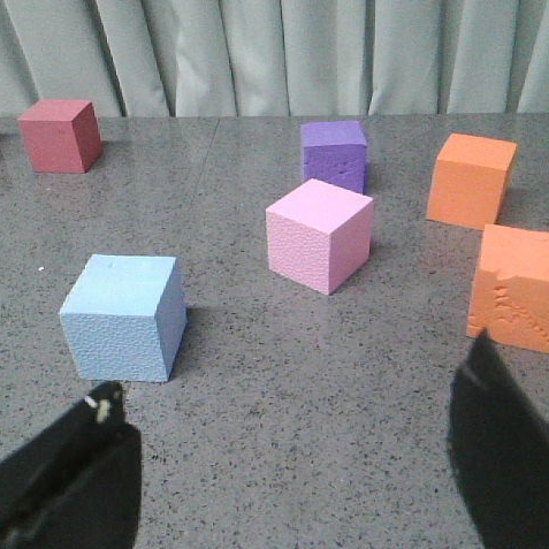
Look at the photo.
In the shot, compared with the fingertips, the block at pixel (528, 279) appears higher.
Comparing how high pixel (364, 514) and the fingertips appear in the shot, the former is lower.
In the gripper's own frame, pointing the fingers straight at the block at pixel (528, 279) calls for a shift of 15.3 centimeters right and 6.5 centimeters down.
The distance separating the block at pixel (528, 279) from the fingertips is 28.8 centimeters.
